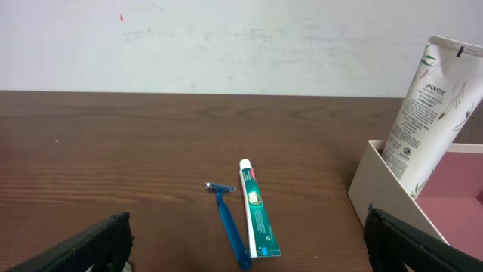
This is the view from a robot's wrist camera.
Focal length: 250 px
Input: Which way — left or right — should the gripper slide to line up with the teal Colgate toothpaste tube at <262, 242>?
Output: right
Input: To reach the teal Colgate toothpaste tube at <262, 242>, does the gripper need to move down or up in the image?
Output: down
